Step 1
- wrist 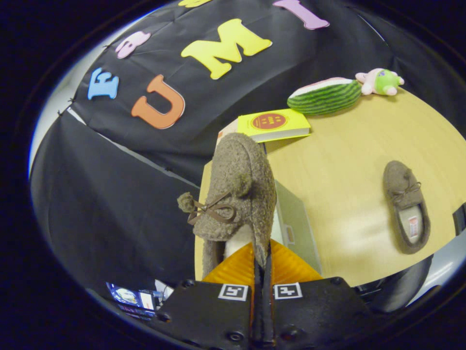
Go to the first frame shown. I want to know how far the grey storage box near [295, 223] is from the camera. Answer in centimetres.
28.2 centimetres
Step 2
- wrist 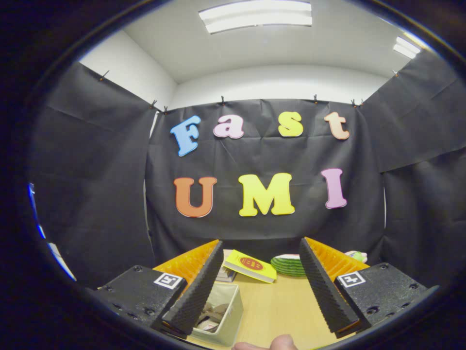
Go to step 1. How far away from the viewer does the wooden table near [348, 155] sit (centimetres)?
37.4 centimetres
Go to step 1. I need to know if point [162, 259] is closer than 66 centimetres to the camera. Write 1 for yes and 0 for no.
0
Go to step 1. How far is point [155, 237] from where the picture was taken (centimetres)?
89.6 centimetres
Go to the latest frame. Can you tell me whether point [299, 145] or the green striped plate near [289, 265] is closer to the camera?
the green striped plate near [289, 265]
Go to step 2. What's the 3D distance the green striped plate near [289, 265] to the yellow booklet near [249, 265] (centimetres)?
19.9 centimetres
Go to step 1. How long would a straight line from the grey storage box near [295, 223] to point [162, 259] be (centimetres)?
99.1 centimetres
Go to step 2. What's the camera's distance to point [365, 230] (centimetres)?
81.2 centimetres
